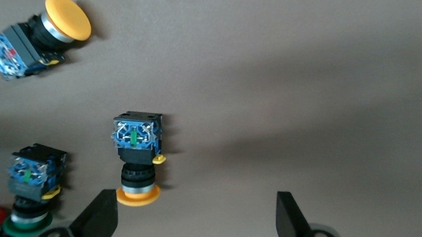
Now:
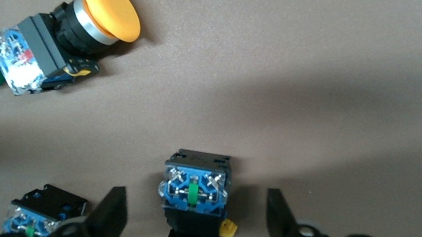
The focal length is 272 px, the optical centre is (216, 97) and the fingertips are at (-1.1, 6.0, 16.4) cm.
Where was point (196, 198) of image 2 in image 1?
[136, 140]
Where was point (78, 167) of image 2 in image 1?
[57, 129]
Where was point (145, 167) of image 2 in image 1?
[105, 125]
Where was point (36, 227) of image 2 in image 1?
[31, 169]
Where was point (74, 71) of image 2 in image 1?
[47, 61]
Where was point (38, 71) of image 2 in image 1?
[21, 63]
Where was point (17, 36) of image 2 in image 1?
[3, 39]
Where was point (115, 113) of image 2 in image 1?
[80, 89]
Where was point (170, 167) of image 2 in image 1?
[117, 122]
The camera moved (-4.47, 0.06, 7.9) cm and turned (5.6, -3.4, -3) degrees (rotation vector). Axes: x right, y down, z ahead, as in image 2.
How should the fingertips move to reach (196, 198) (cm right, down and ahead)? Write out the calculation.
Match in image 1: (136, 140)
Lens distortion: small
With the camera's turn undone = (136, 140) rotated by (-5.6, 3.4, 3) degrees = (149, 163)
Parallax in x = 149 − 196 = -47 px
Pixels from centre = 149 − 216 = -67 px
Depth = (focal length × move right − pixels from centre × move ahead) / parallax = (272 × (-4.47) − (-67) × 7.9) / (-47) = (-1215.84 − (-529.3)) / (-47) = -686.54 / (-47) = 14.6 cm
Right of the camera = (x − centre x) × depth / focal length = (196 − 216) × 14.6 / 272 = -1.1 cm
Down from the camera = (y − centre y) × depth / focal length = (198 − 97) × 14.6 / 272 = 5.4 cm
Offset = (right, down, depth) − fingertips = (-1.1, 5.4, 14.6) − (-1.1, 6.0, 16.4) = (0.0, -0.6, -1.8) cm
Between the fingers? yes
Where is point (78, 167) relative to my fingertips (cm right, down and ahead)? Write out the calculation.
Match in image 1: (57, 129)
Lens distortion: small
With the camera's turn undone = (57, 129) rotated by (-5.6, 3.4, 3) degrees = (74, 147)
Parallax in y = 147 − 167 = -20 px
Pixels from centre = 147 − 97 = 50 px
Depth = (focal length × move down − pixels from centre × move ahead) / parallax = (272 × 0.06 − 50 × 7.9) / (-20) = (16.32 − 395) / (-20) = -378.68 / (-20) = 18.9 cm
Right of the camera = (x − centre x) × depth / focal length = (78 − 216) × 18.9 / 272 = -9.6 cm
Down from the camera = (y − centre y) × depth / focal length = (167 − 97) × 18.9 / 272 = 4.9 cm
Offset = (right, down, depth) − fingertips = (-9.6, 4.9, 18.9) − (-1.1, 6.0, 16.4) = (-8.5, -1.1, 2.5) cm
Between the fingers? no
